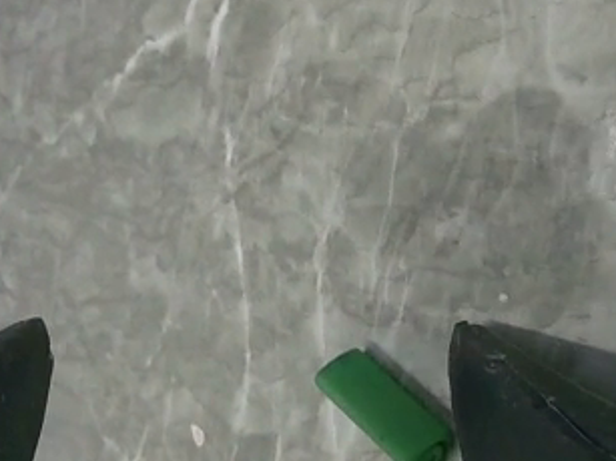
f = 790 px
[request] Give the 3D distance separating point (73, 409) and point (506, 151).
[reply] 23 cm.
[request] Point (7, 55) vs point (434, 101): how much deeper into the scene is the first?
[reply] 20 cm.
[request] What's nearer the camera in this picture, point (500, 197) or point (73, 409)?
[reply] Point (500, 197).
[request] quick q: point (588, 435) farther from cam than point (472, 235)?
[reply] No.
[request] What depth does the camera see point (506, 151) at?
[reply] 14 cm.
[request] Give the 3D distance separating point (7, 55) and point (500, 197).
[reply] 29 cm.
